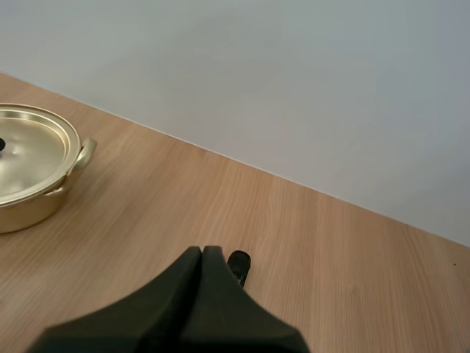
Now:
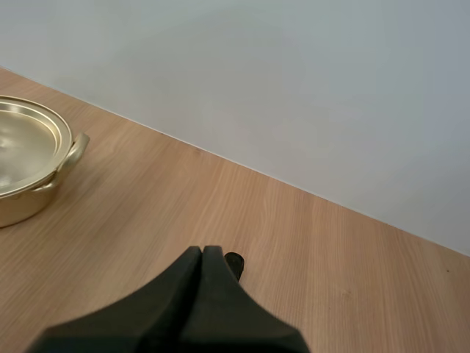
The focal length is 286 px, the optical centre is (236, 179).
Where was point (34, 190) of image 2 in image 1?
[46, 195]
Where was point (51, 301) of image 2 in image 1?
[65, 301]
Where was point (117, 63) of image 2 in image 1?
[121, 68]
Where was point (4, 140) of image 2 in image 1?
[15, 147]
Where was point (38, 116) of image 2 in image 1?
[47, 122]
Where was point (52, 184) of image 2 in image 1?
[62, 188]
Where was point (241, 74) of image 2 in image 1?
[243, 75]
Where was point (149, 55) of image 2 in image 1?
[152, 59]
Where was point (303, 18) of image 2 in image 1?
[303, 18]
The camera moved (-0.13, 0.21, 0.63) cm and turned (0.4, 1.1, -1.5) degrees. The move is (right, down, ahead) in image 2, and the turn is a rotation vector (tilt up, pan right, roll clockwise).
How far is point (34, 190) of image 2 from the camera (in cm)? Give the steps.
Same point in image 1: (46, 195)
Lens distortion: small
Corrected for the turn = (46, 195) rotated by (-0.4, -1.1, 1.5) degrees = (38, 192)
Parallax in x = 38 - 34 = 4 px, too small to triangulate
Depth ≈ 28.3 cm
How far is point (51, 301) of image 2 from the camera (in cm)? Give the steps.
Same point in image 1: (65, 301)
Lens distortion: small
Corrected for the turn = (65, 301) rotated by (-0.4, -1.1, 1.5) degrees = (54, 300)
Parallax in x = 54 - 51 = 3 px, too small to triangulate
Depth ≈ 27.2 cm
